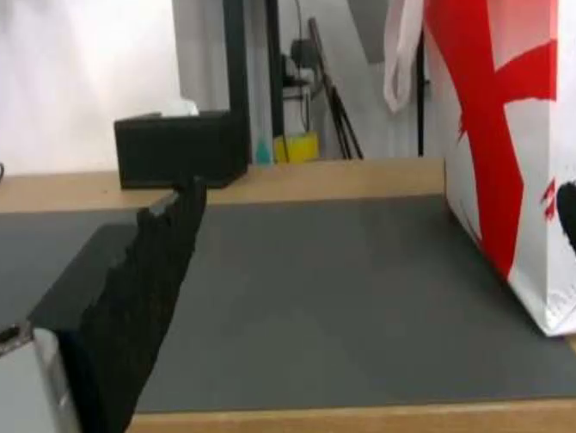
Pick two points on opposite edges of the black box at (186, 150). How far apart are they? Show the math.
Physical size ≈ 22.5 cm
Opposite edges: (117, 150), (248, 150)
Size in pixels = 248 - 117 = 131 px
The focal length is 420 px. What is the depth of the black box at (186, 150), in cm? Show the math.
Depth = focal length × physical size / size in pixels = 420 × 22.5 / 131 = 72.1 cm
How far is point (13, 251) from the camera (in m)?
0.503
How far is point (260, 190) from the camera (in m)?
0.698
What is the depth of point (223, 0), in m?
0.906
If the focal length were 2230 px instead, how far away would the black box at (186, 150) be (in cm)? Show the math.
Depth = focal length × physical size / size in pixels = 2230 × 22.5 / 131 = 383.0 cm
